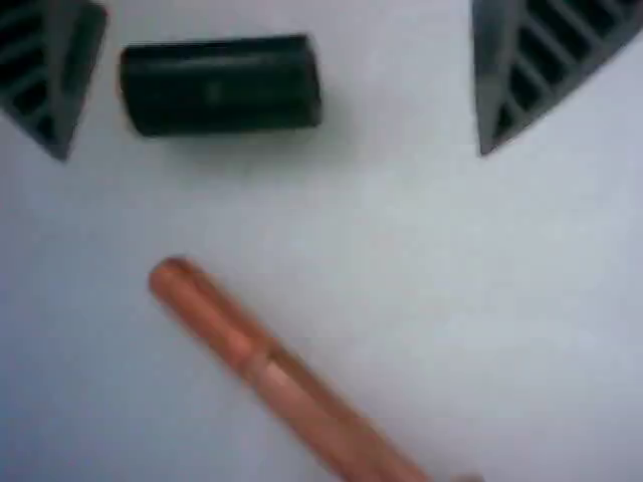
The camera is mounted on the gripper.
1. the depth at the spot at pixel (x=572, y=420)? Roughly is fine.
22 centimetres.
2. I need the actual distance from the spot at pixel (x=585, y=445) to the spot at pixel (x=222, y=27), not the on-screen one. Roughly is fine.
25 centimetres.
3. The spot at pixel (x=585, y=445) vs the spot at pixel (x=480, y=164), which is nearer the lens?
The spot at pixel (x=480, y=164).
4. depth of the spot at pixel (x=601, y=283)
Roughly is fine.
20 centimetres.
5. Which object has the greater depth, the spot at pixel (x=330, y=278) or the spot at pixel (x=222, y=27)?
The spot at pixel (x=330, y=278).
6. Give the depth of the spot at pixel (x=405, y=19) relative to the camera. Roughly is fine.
16 centimetres.
